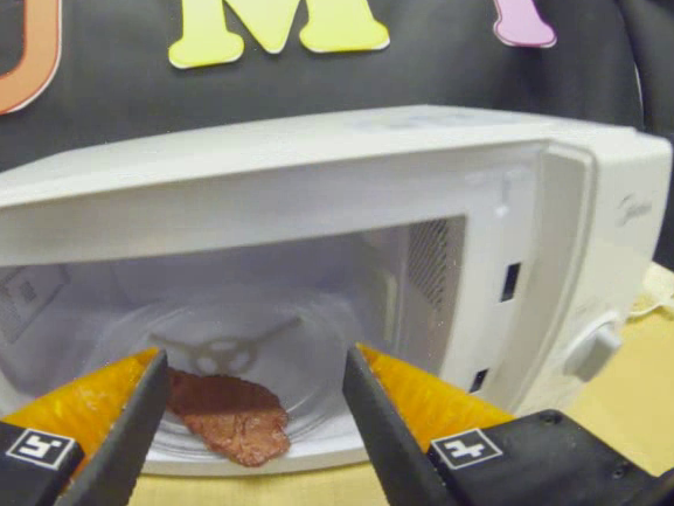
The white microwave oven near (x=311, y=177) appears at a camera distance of 0.117 metres.
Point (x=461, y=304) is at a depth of 0.173 metres.
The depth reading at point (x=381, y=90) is 0.563 metres.
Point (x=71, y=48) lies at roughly 0.396 metres from the camera.
